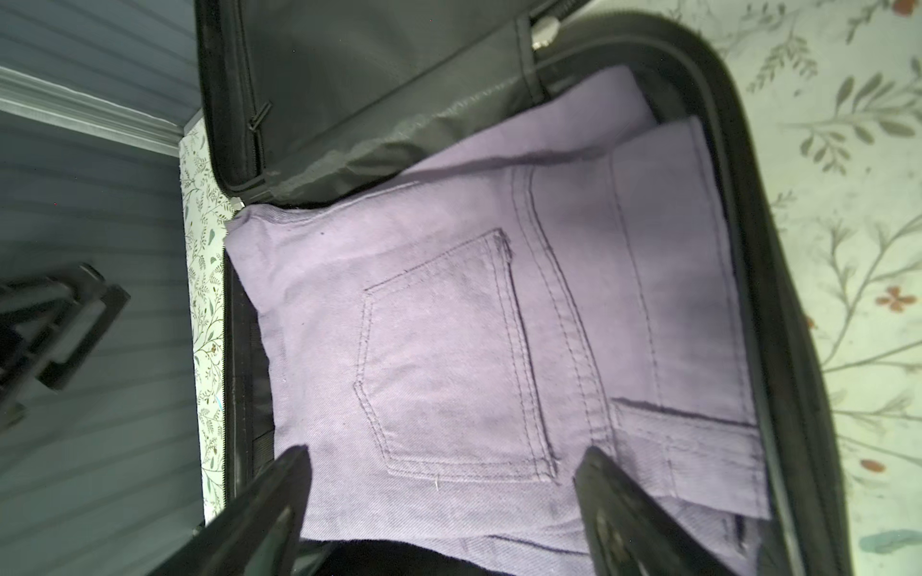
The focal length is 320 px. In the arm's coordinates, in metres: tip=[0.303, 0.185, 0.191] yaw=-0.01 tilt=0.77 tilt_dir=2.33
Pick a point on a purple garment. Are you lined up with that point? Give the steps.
Purple garment: at (501, 317)
Going straight down, the gripper lands at: (536, 391)
Offset right in the picture ≈ -0.019 m
Offset up in the picture ≈ 0.036 m
Picture right, in the arm's axes = (cos(yaw), sin(yaw)) = (cos(-0.01), sin(-0.01)) = (1.000, -0.010)
Picture up, in the arm's axes = (-sin(yaw), cos(yaw)) = (0.010, 1.000)
Move = offset right · picture right + offset up · picture up = -0.019 · (1.000, -0.010) + 0.036 · (0.010, 1.000) = (-0.019, 0.036) m
Goal = tip + move = (0.303, 0.185) + (-0.019, 0.036) = (0.284, 0.221) m
Distance to move = √((-0.019)² + 0.036²) = 0.041 m
Lined up (within 0.02 m)? 0.041 ≥ 0.02, so no
